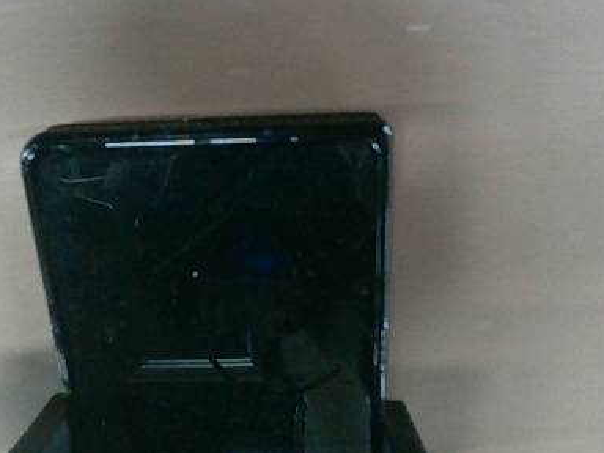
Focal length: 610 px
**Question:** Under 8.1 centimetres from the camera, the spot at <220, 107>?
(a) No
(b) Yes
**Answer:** (a) No

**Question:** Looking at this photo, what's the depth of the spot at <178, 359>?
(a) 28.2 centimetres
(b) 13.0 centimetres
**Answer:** (b) 13.0 centimetres

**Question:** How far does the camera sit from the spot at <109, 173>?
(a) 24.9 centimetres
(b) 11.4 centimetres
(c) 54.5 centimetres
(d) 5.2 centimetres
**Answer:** (b) 11.4 centimetres

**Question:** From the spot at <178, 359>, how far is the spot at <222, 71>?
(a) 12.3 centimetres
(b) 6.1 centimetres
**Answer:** (b) 6.1 centimetres

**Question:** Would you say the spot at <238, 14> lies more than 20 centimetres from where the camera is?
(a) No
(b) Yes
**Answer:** (a) No

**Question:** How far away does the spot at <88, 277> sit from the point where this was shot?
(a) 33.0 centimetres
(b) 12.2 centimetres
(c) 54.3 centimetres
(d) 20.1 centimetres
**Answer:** (b) 12.2 centimetres

